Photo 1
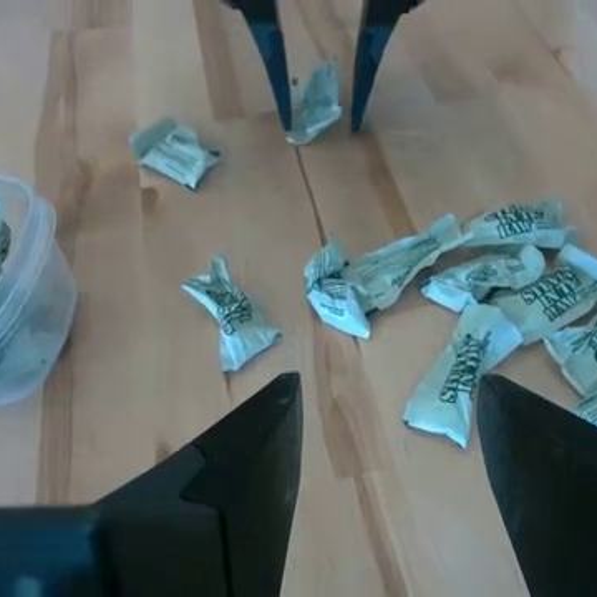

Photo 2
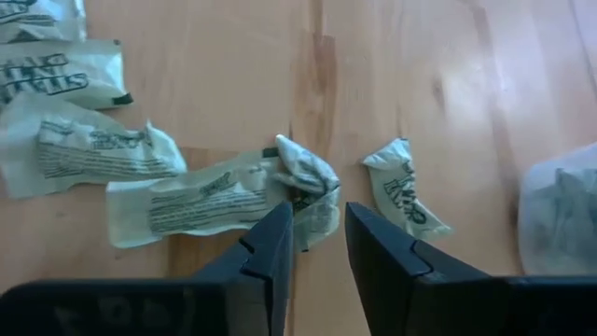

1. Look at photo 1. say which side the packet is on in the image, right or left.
right
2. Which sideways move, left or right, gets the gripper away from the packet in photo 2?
right
